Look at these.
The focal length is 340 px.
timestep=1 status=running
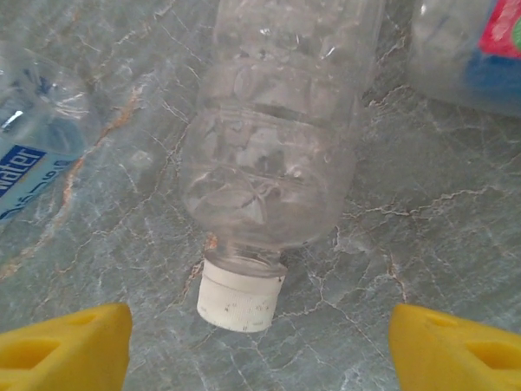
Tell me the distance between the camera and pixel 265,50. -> approx. 110 millimetres
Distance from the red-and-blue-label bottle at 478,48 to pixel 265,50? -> approx. 61 millimetres
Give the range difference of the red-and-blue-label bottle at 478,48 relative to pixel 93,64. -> approx. -126 millimetres
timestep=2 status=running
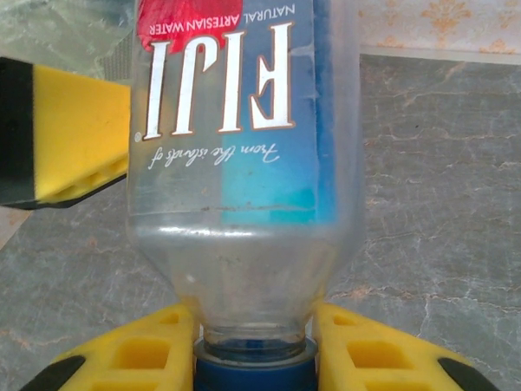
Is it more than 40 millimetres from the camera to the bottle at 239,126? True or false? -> true
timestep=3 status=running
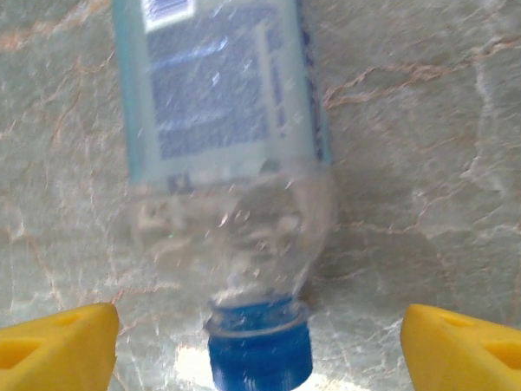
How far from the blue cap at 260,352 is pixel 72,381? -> approx. 47 millimetres
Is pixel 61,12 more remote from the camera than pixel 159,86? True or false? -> true
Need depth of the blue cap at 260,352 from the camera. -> approx. 96 millimetres
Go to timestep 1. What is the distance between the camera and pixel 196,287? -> approx. 175 millimetres
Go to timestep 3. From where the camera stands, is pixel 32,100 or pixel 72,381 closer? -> pixel 72,381
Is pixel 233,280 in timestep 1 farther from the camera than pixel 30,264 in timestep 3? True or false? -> false
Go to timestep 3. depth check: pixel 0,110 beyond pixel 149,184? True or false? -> true
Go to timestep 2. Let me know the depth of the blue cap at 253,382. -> approx. 65 millimetres
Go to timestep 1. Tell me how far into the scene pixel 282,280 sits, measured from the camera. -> approx. 126 millimetres
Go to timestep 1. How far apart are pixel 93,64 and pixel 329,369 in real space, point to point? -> approx. 223 millimetres
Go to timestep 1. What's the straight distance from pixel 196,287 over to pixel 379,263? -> approx. 91 millimetres
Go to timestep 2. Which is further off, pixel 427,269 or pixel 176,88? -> pixel 427,269
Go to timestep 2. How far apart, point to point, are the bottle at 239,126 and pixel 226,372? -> approx. 49 millimetres
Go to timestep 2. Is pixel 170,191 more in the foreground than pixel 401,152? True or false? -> true
